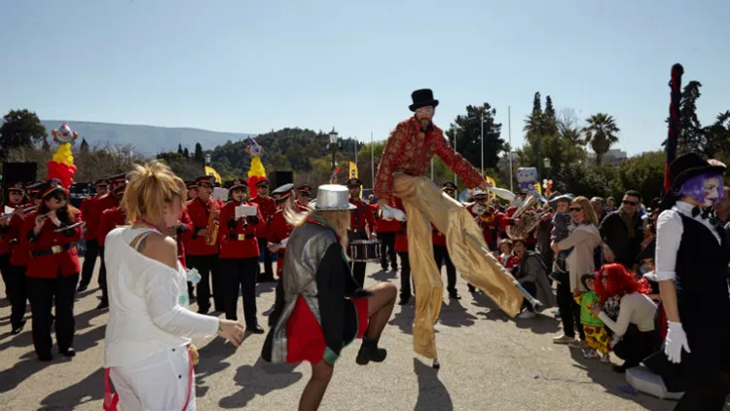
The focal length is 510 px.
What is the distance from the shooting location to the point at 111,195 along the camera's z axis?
348 inches

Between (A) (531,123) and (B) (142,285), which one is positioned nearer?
(B) (142,285)

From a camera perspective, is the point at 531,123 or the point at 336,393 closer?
the point at 336,393

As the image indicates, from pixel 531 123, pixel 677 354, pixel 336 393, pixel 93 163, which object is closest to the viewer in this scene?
pixel 677 354

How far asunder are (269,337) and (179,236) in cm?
398

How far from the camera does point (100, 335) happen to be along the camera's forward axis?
23.1ft

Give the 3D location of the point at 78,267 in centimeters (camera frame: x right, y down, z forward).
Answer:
(-347, 75, 618)

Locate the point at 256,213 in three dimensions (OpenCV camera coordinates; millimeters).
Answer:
(-1566, 119, 7371)

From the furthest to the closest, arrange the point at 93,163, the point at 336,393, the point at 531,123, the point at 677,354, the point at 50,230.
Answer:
the point at 531,123 → the point at 93,163 → the point at 50,230 → the point at 336,393 → the point at 677,354

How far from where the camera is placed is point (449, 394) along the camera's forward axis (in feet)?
15.4

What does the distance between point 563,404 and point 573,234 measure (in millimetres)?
2393

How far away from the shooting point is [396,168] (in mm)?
5254

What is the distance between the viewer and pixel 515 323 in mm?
7547

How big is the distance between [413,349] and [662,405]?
2.45 metres

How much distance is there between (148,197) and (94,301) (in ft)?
25.9

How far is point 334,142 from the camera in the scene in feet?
72.6

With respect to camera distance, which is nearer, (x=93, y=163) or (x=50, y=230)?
(x=50, y=230)

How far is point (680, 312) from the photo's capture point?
121 inches

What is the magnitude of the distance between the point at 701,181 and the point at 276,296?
287cm

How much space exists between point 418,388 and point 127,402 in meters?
2.93

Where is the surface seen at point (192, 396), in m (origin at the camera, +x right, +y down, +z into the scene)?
(-0.91, 1.01, 2.70)

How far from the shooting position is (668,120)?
475cm

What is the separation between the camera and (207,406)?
177 inches
